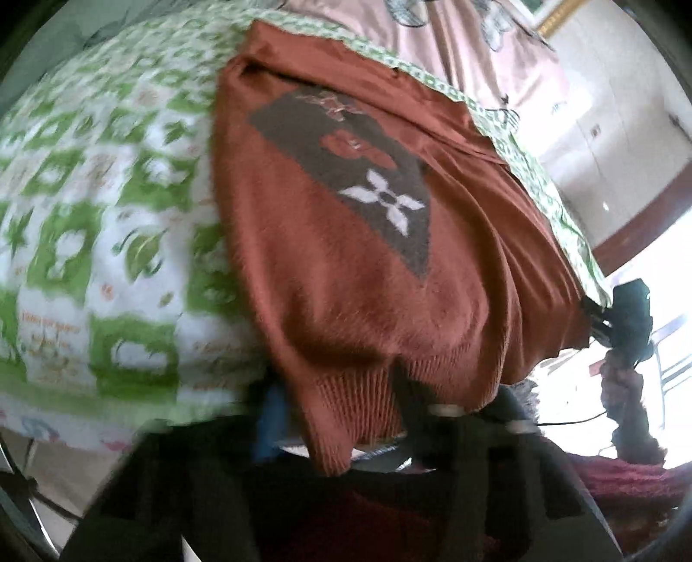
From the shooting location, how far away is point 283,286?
0.11 m

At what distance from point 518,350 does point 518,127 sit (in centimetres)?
94.4

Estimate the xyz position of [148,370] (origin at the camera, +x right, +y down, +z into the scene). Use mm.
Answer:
(-78, 33, 84)

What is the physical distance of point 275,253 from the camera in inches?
4.56

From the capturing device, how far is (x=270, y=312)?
10.6 centimetres

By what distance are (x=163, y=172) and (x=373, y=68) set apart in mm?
443

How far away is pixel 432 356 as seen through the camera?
5.49 inches

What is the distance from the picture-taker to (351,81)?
26.0 cm

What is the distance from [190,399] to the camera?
9.2 cm

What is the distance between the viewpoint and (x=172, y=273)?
9.3cm

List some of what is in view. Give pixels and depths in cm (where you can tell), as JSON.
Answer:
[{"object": "small rust-orange knit sweater", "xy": [346, 281], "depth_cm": 12.6}, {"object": "green-and-white patterned blanket", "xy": [87, 207]}]

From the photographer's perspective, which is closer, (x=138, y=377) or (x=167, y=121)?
(x=138, y=377)

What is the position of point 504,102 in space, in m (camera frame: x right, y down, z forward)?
(0.537, -0.611, 0.583)

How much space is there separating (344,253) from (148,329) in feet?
0.32

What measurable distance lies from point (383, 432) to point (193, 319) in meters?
0.10

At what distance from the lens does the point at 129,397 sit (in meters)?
0.08

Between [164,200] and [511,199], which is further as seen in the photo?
[511,199]

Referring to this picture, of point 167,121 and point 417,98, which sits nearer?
point 167,121
